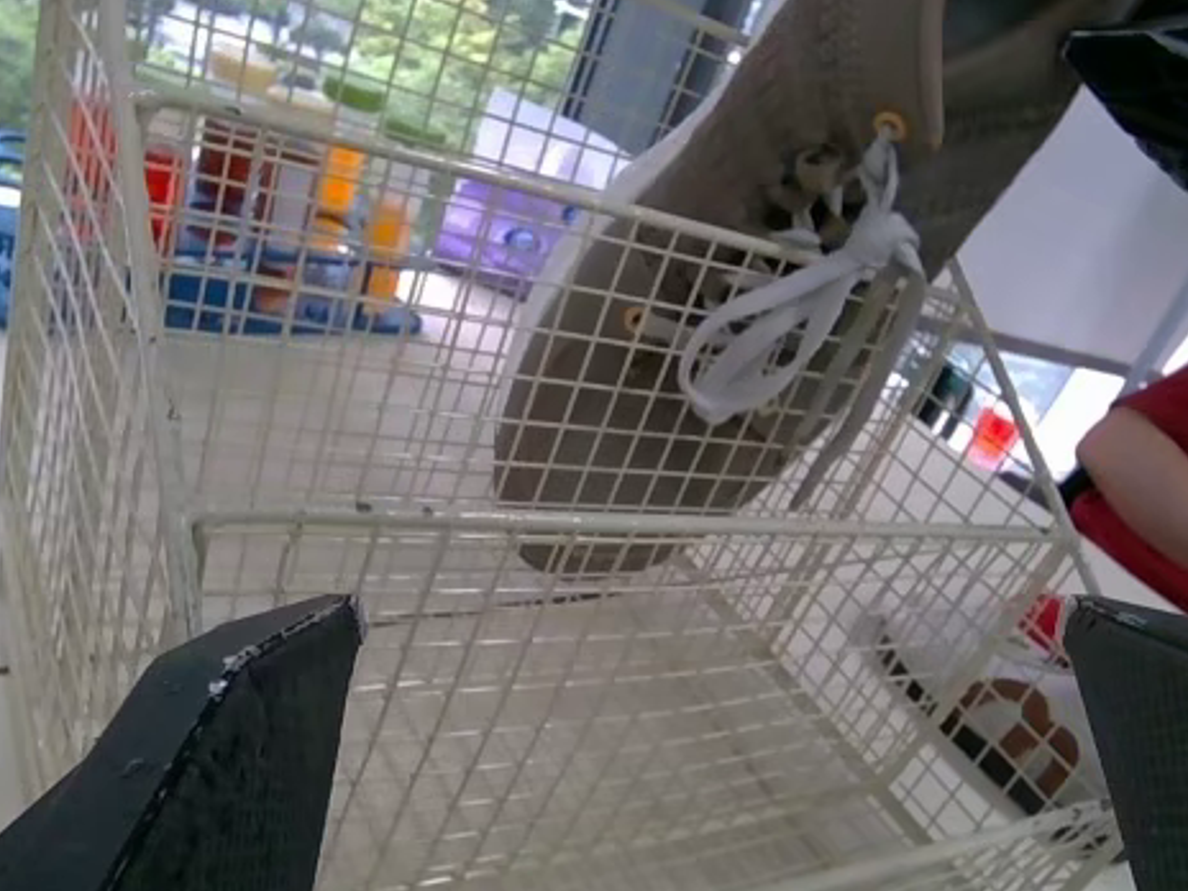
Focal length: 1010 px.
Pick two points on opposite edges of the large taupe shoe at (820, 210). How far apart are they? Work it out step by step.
True size ≈ 7.4 cm
Opposite edges: (687, 123), (921, 276)
Size in the image = √((921 − 687)² + (276 − 123)²) = 280 px
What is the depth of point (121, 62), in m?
0.173
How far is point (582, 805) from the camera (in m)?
0.316
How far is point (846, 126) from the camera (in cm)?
24.0
